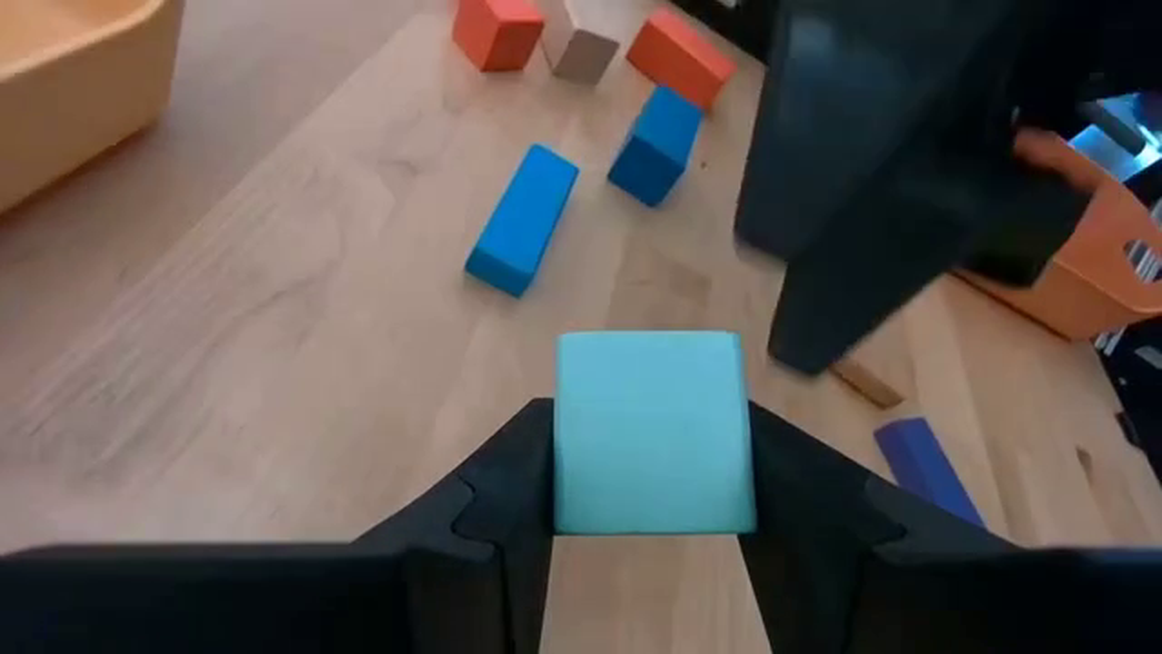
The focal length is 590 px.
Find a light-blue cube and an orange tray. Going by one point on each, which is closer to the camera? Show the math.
Light-blue cube: at (650, 420), depth ≈ 8.5 cm
Orange tray: at (86, 48), depth ≈ 14.1 cm
Comparison: 8.5 < 14.1
Answer: light-blue cube
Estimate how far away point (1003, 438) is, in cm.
34.1
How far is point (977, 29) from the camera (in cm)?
7.8
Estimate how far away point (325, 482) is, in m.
0.163
